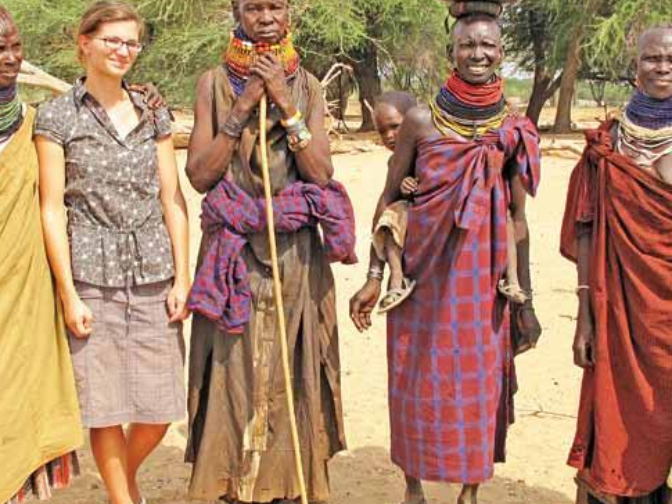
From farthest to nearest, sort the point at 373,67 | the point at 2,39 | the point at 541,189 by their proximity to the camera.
the point at 373,67, the point at 541,189, the point at 2,39

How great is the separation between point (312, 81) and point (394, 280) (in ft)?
2.60

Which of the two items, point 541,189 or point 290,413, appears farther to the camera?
point 541,189

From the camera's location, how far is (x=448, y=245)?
330 centimetres

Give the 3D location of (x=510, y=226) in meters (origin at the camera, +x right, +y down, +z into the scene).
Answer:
(0.64, -0.09, 3.33)

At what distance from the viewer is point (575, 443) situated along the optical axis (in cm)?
329

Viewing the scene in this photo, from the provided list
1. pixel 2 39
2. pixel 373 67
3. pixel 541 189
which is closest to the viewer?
pixel 2 39

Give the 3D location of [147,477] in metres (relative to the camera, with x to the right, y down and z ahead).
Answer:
(-0.85, 1.02, 4.26)

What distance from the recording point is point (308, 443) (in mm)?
3475

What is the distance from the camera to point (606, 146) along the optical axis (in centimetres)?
309

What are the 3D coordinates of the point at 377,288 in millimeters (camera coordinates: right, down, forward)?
(155, 136, 3432)

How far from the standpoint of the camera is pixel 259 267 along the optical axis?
11.1ft

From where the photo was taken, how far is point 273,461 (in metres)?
3.46

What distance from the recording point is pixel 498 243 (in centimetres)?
328

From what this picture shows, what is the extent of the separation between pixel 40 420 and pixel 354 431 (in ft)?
6.36

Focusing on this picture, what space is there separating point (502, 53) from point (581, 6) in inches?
572

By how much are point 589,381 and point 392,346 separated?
73 centimetres

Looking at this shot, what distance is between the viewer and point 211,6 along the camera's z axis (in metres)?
16.9

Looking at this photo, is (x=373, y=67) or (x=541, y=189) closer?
(x=541, y=189)

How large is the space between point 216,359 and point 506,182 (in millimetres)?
1239

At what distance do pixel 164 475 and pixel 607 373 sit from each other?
2147 millimetres

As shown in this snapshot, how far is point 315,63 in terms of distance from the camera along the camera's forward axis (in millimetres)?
17742

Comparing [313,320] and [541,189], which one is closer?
[313,320]
